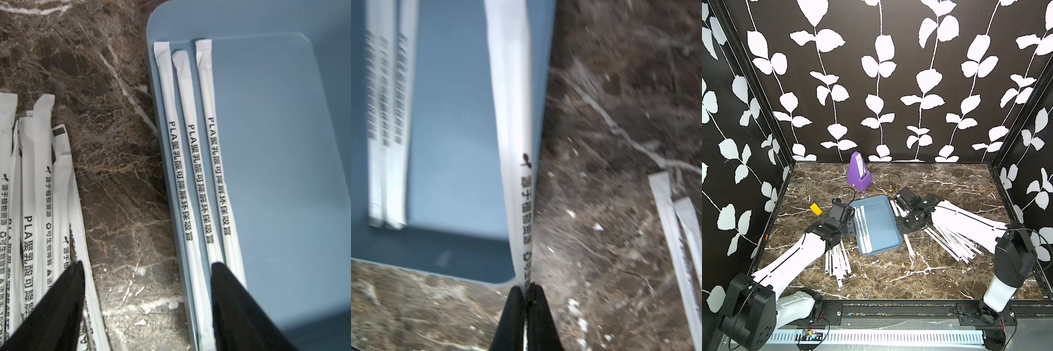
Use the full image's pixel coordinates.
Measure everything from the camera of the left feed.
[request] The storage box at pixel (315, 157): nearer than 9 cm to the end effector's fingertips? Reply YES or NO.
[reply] NO
